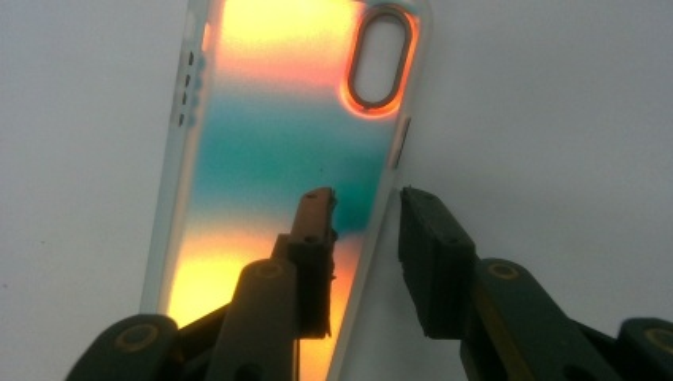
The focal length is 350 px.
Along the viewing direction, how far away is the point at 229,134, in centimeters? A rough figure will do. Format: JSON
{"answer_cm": 12}
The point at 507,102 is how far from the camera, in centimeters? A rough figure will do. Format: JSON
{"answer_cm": 11}
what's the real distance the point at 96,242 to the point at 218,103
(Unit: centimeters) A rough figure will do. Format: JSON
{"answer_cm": 8}
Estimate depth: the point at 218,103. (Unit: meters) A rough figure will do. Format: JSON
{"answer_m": 0.12}
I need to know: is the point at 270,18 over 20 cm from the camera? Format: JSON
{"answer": false}
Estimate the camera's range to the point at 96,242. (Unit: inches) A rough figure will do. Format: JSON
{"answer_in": 5}
